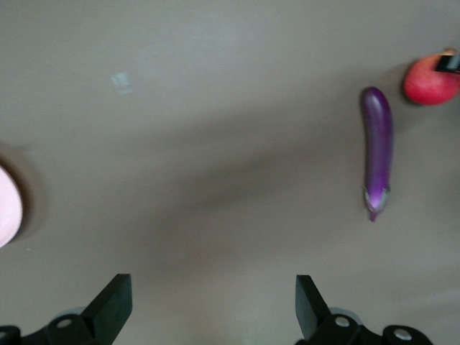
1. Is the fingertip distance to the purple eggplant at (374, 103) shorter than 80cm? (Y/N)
Y.
